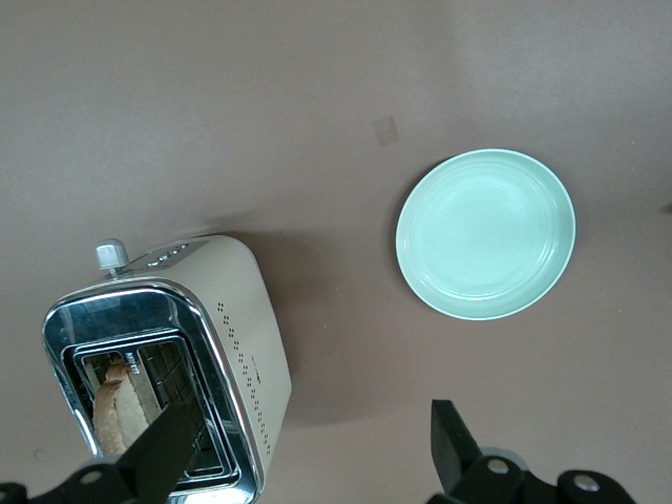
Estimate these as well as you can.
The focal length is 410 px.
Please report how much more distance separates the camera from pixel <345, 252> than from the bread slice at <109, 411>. Approx. 7.1 in.
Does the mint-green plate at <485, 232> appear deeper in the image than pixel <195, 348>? Yes.
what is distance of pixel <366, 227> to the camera Approx. 19.1 in.
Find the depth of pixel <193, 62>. Approx. 17.4 in.
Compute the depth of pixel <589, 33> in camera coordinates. Approx. 16.4 in.
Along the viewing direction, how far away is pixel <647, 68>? Approx. 16.7 in.
